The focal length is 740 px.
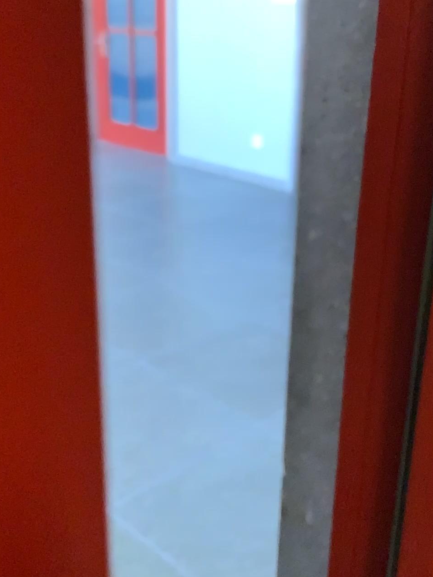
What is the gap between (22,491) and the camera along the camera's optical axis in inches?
14.4

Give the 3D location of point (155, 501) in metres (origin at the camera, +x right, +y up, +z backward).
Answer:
(-0.19, -0.66, -2.33)

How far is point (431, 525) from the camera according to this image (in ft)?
0.92

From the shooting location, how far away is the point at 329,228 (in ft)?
1.40

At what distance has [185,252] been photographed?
4.61 m

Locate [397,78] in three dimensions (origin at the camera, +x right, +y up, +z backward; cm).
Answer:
(6, 7, -25)

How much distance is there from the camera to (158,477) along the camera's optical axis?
2.46 metres

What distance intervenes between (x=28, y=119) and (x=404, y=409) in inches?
7.4

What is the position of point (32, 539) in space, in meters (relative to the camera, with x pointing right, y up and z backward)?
(-0.09, -0.13, -0.38)

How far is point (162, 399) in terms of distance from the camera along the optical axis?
2921mm

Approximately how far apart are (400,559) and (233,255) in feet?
13.8

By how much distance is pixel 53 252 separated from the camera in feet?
1.11

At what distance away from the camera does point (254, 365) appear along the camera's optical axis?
10.5 feet

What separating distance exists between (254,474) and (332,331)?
2.12 metres

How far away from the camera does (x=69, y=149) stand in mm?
322

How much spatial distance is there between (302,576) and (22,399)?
0.23 meters
